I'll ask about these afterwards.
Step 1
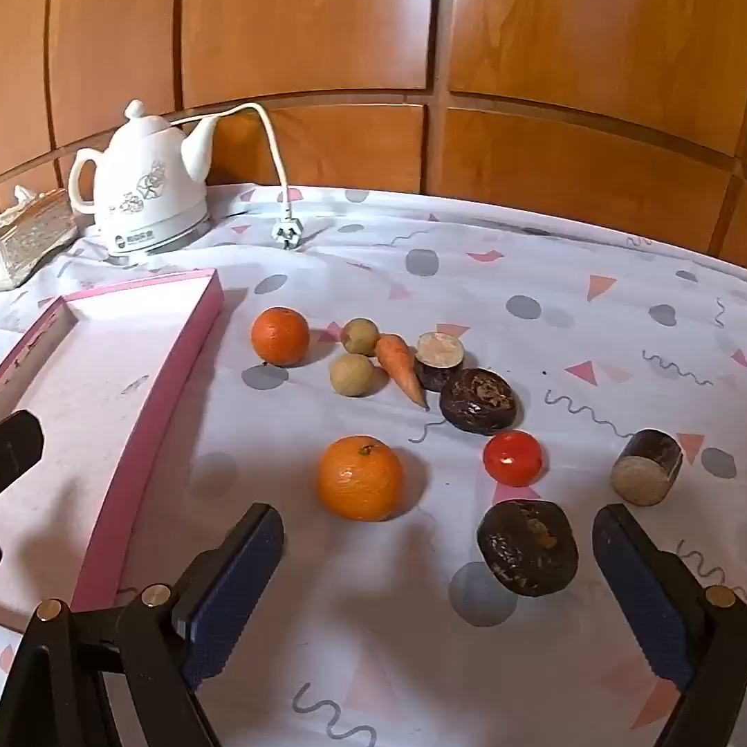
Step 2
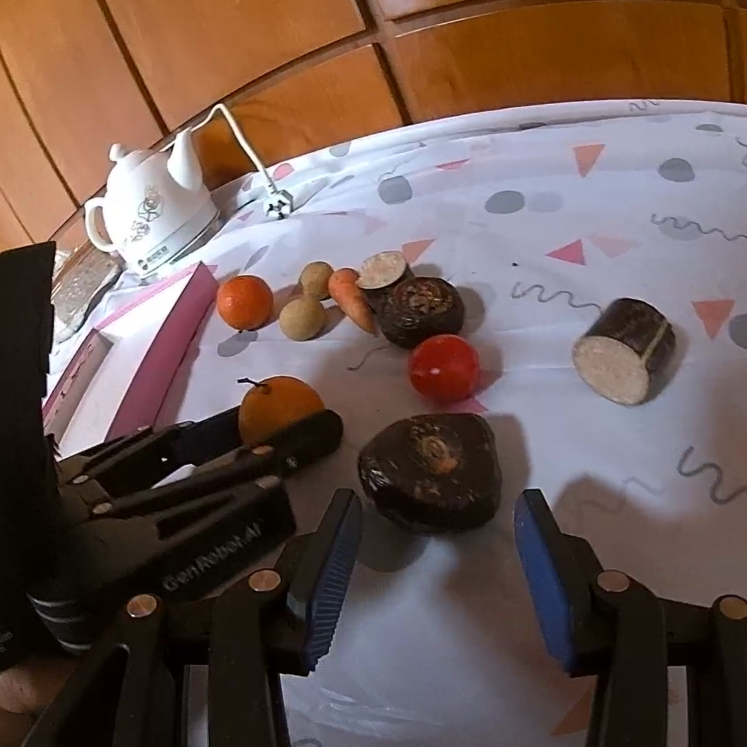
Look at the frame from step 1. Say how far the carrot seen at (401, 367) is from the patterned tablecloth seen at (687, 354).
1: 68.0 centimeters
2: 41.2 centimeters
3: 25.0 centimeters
3: 25.0 centimeters
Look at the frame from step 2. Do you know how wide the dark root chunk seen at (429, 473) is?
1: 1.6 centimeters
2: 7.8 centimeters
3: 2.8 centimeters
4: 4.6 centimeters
4: 4.6 centimeters
